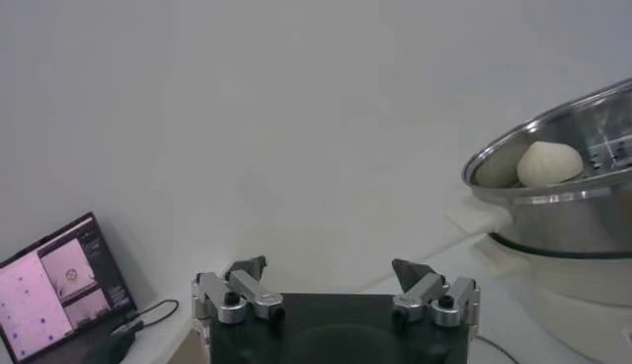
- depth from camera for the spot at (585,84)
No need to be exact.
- 62 centimetres
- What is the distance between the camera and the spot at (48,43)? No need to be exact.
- 72 centimetres
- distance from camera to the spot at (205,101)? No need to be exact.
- 71 centimetres
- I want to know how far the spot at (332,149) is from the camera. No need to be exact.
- 70 centimetres
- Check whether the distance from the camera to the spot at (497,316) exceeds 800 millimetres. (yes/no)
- no
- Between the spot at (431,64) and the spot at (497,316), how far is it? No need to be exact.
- 46 centimetres
